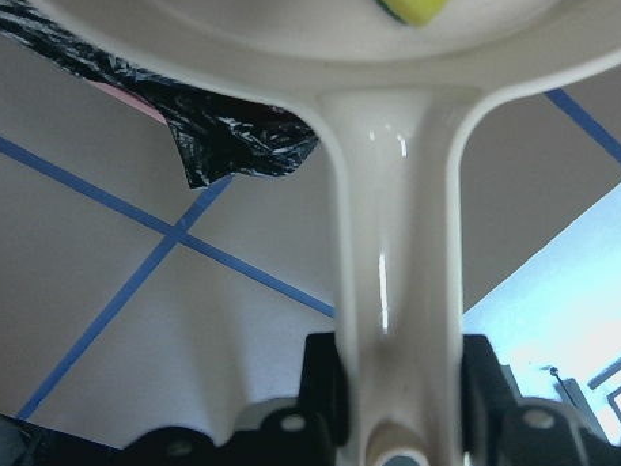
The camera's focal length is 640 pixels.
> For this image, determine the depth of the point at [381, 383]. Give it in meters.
0.147
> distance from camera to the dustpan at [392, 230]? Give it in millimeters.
147
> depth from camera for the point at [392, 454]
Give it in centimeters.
14.4
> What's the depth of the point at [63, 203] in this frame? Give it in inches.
16.9
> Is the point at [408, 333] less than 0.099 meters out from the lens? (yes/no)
no
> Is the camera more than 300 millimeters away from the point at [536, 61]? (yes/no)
no
